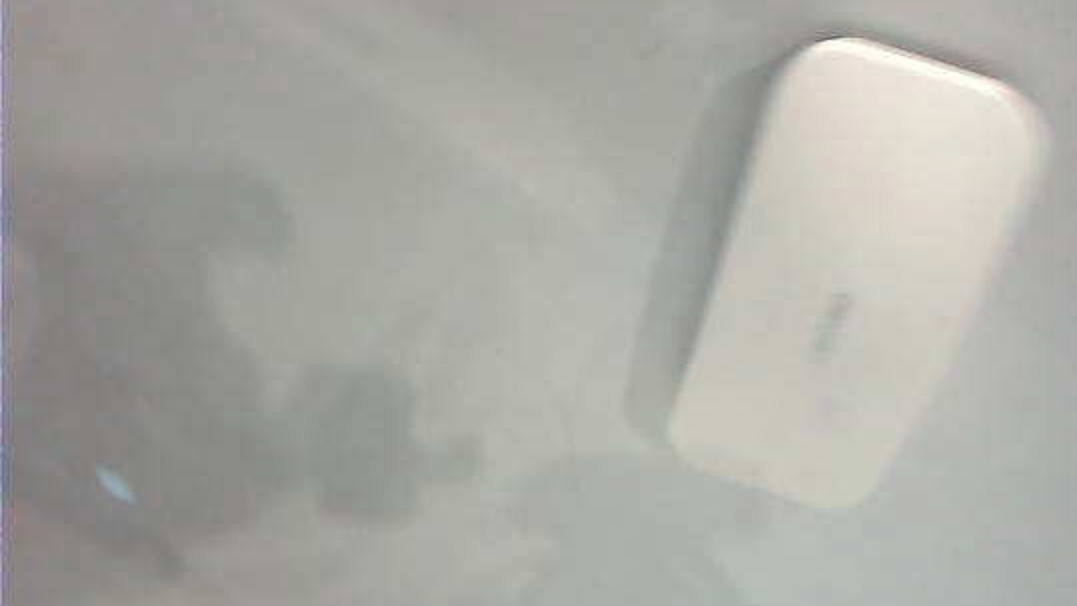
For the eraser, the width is 7.0 centimeters.
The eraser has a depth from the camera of 24.7 centimeters.
